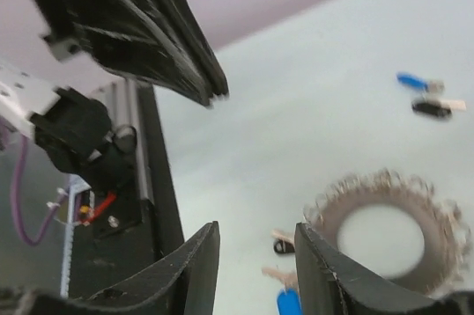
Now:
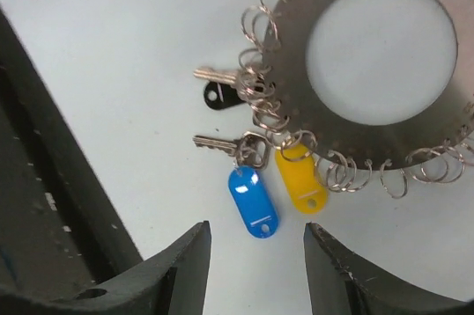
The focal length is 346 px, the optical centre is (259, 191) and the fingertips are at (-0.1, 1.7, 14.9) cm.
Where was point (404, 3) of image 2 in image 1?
[395, 216]
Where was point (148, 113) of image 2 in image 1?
[237, 250]
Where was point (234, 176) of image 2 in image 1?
[282, 294]
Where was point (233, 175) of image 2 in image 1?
[281, 293]
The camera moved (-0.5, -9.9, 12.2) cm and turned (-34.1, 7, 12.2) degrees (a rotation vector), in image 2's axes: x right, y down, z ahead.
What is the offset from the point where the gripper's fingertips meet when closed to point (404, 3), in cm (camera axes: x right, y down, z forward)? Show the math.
Same point in image 1: (395, 216)
Lens distortion: small
Corrected for the turn = (395, 216) rotated by (34.1, -7, -12.2) degrees = (345, -35)
Disparity in x = 345 - 404 = -59 px
Pixels from centre = 345 - 259 = 86 px
Depth = (focal length * move right - pixels from centre * move ahead) / disparity = (346 * (-0.5) - 86 * 12.2) / (-59) = (-173 - 1049.2) / (-59) = -1222.2 / (-59) = 20.7 cm
Right of the camera ~ 8.8 cm
Down from the camera ~ -11.4 cm
Offset = (right, down, depth) - fingertips = (8.8, -11.4, 20.7) - (-0.1, 1.7, 14.9) = (8.9, -13.1, 5.8) cm
Between the fingers? no
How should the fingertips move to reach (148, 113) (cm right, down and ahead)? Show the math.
Same point in image 1: (237, 250)
Lens distortion: small
Corrected for the turn = (237, 250) rotated by (34.1, -7, -12.2) degrees = (180, 44)
Disparity in y = 44 - 113 = -69 px
Pixels from centre = 44 - 191 = -147 px
Depth = (focal length * move down - pixels from centre * move ahead) / disparity = (346 * (-9.9) - (-147) * 12.2) / (-69) = (-3425.4 - (-1793.4)) / (-69) = -1632 / (-69) = 23.7 cm
Right of the camera = (x - centre x) * depth / focal length = (148 - 259) * 23.7 / 346 = -7.6 cm
Down from the camera = (y - centre y) * depth / focal length = (113 - 191) * 23.7 / 346 = -5.3 cm
Offset = (right, down, depth) - fingertips = (-7.6, -5.3, 23.7) - (-0.1, 1.7, 14.9) = (-7.5, -7.0, 8.8) cm
Between the fingers? no
